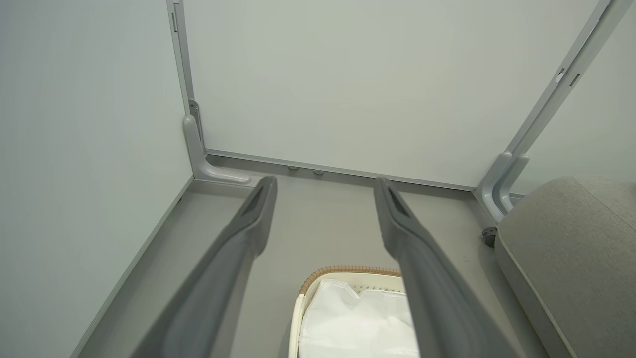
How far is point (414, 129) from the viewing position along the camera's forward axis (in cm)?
73.2

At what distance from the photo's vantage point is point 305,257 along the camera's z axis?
0.635m

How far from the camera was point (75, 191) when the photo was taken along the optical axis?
12.23 inches

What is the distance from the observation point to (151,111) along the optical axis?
0.454 m

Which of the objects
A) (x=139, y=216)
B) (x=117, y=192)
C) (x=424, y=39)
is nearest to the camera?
(x=117, y=192)

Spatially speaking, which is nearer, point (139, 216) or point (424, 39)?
point (139, 216)

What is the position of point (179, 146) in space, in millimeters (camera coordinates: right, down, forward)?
(-346, -103, 583)

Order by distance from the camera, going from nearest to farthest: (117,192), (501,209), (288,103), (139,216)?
(117,192), (139,216), (288,103), (501,209)

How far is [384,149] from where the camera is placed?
2.552 feet

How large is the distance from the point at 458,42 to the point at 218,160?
79.8 centimetres

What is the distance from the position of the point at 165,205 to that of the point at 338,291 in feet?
1.438

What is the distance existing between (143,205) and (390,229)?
1.762 feet

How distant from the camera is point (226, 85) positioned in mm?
666

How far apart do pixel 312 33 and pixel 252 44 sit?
0.156 metres

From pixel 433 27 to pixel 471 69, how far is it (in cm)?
16.0

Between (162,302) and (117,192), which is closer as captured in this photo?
(117,192)

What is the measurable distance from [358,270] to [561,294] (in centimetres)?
41.3

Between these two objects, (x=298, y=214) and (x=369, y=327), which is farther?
(x=298, y=214)

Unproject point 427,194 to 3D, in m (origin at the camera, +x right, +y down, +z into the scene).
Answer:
(0.415, 0.023, 0.925)

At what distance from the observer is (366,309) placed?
488 mm

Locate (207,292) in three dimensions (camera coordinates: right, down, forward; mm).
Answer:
(-30, 28, 64)

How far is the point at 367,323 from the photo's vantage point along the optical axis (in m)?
0.476

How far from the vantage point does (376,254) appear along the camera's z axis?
0.675 meters
